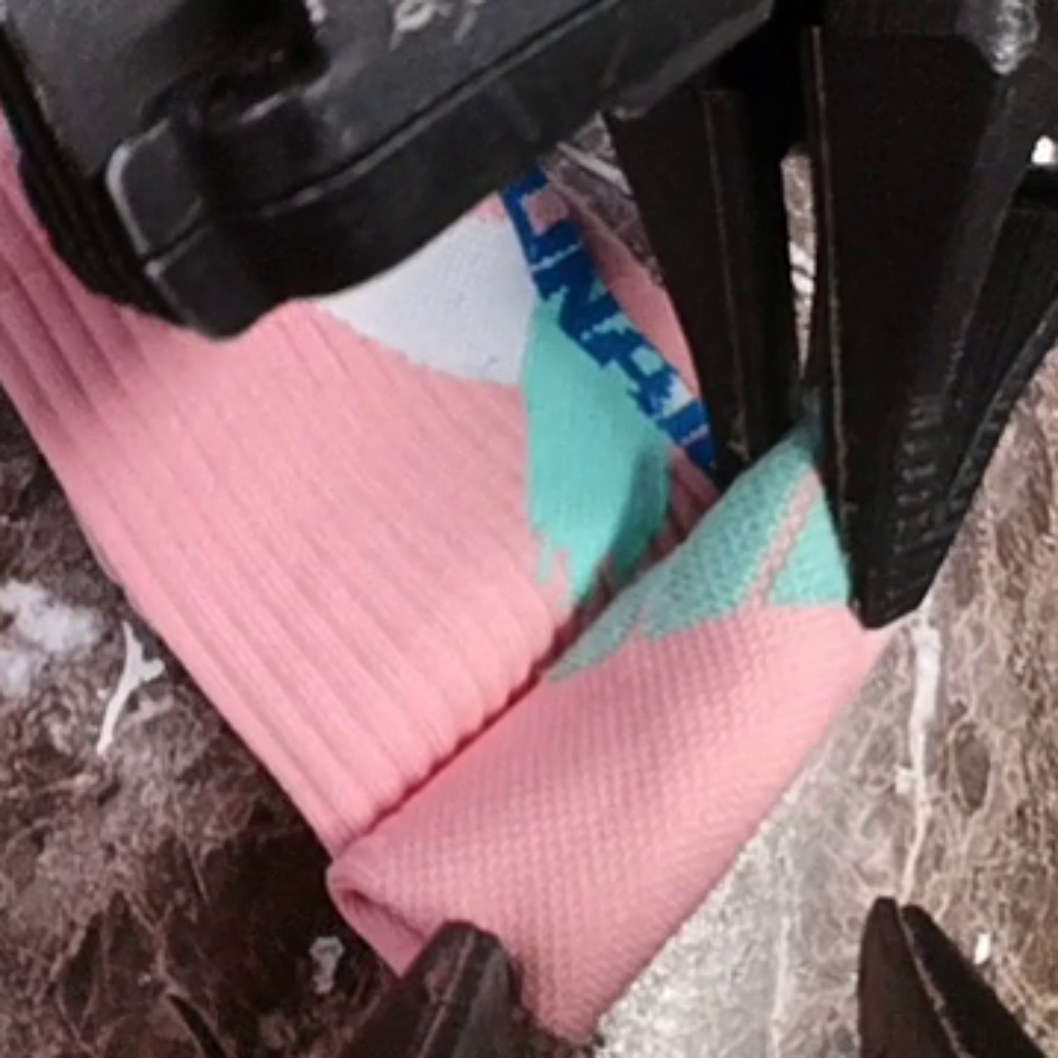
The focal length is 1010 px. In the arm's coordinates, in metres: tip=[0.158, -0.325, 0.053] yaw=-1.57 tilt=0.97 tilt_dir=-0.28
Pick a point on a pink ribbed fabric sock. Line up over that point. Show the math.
Pink ribbed fabric sock: at (387, 508)
Where the gripper would land: (654, 950)
Error right in the image ≈ -0.030 m
Error up in the image ≈ 0.054 m
Image right, in the arm's axes = (cos(yaw), sin(yaw)) = (cos(-1.57), sin(-1.57)) = (0.001, -1.000)
Image up, in the arm's axes = (-sin(yaw), cos(yaw)) = (1.000, 0.001)
Move = error right × image right + error up × image up = -0.030 × (0.001, -1.000) + 0.054 × (1.000, 0.001) = (0.054, 0.030) m
Target = tip + move = (0.158, -0.325) + (0.054, 0.030) = (0.212, -0.295) m
Distance to move = √(0.054² + 0.030²) = 0.062 m
Lined up to begin with (within 0.02 m)? 0.062 ≥ 0.02, so no
